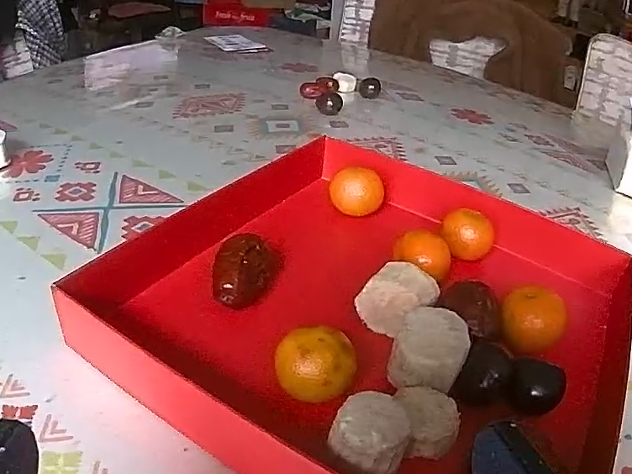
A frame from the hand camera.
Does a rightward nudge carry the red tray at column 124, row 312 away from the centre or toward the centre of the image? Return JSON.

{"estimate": "toward the centre"}

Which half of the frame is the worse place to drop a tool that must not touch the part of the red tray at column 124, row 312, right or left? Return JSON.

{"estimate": "left"}

